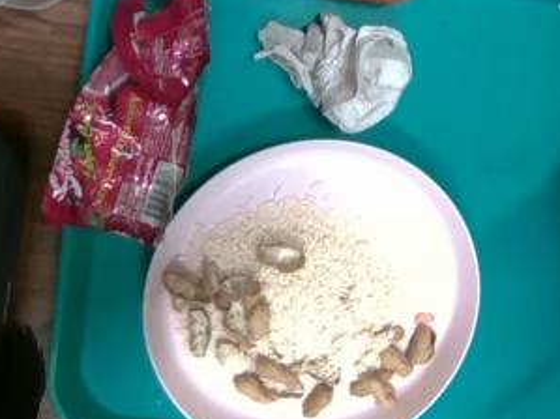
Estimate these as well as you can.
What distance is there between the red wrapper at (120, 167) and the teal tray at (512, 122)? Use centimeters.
22.1
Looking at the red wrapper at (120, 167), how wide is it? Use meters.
0.055
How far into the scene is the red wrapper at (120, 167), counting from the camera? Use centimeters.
30.1
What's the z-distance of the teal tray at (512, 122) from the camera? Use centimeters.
36.1
